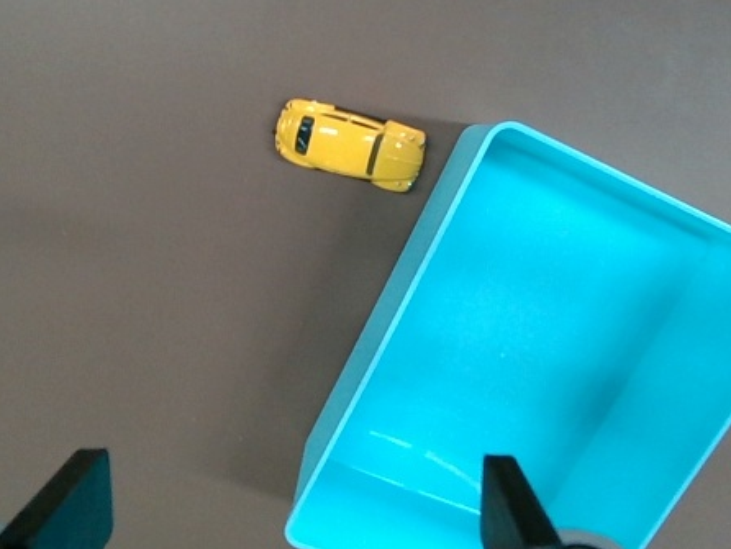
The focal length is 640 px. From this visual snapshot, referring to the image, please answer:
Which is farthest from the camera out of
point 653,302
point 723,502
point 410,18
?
point 723,502

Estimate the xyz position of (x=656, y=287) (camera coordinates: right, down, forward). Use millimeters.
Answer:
(231, 10, 511)

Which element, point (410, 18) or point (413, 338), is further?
point (413, 338)

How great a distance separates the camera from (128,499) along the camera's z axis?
54.3 cm

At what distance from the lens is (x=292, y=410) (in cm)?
52.6

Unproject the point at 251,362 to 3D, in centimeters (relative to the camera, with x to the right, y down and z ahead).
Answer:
(-9.1, 7.0, 51.0)

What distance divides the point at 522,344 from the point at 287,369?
19.0cm

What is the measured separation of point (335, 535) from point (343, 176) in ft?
0.874

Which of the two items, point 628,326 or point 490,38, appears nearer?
point 490,38

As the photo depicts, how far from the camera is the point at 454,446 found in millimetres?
548

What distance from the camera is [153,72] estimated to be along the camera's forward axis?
1.428ft

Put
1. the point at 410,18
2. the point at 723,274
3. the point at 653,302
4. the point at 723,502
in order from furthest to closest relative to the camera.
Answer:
the point at 723,502 → the point at 653,302 → the point at 723,274 → the point at 410,18

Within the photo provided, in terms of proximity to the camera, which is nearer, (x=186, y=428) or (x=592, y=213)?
(x=592, y=213)

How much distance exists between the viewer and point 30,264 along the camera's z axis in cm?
47.3

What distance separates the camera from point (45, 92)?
434 millimetres

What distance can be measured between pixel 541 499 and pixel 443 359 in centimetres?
16.3

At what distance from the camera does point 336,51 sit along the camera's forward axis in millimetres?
440

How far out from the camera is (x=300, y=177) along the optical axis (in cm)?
46.6

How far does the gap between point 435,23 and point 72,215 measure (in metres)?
0.300

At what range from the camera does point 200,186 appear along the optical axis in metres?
0.463

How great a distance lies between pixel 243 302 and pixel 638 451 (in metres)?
0.321

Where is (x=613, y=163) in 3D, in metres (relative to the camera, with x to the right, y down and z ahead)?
(0.186, -0.084, 0.477)

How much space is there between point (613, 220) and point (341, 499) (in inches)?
12.05
